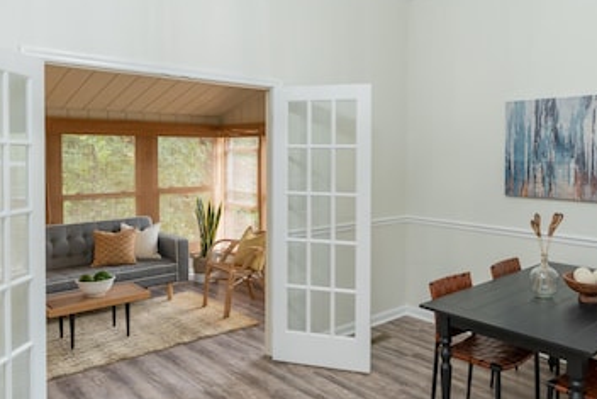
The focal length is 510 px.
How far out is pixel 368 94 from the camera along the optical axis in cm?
354

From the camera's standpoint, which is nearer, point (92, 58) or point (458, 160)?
point (92, 58)

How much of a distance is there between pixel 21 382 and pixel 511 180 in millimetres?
3339

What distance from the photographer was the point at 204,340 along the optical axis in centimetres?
459

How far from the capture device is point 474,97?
4.10m

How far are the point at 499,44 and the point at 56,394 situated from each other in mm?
3996

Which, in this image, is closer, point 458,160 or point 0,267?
point 0,267

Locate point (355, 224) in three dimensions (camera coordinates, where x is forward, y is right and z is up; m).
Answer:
(4.01, 0.46, -0.19)

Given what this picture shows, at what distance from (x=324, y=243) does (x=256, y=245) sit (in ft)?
4.96

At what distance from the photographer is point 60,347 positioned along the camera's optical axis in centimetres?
463

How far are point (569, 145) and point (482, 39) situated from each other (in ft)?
3.80

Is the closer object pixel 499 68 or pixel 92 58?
pixel 92 58

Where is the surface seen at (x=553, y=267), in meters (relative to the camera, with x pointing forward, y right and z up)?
(3.40, 1.78, -0.47)

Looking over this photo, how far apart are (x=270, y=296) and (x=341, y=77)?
1.83 m

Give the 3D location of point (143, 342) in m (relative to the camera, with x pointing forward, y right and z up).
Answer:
(4.62, -1.23, -1.15)

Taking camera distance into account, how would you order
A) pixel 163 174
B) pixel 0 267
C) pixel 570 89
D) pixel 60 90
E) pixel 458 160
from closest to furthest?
pixel 0 267, pixel 570 89, pixel 458 160, pixel 60 90, pixel 163 174

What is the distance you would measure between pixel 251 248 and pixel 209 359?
1339 millimetres

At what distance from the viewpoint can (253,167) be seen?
715cm

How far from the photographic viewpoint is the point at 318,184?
392 centimetres

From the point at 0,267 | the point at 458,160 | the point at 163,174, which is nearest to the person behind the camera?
the point at 0,267

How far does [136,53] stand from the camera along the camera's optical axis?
324cm

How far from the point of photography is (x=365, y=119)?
3574mm

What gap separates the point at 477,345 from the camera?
9.67 ft
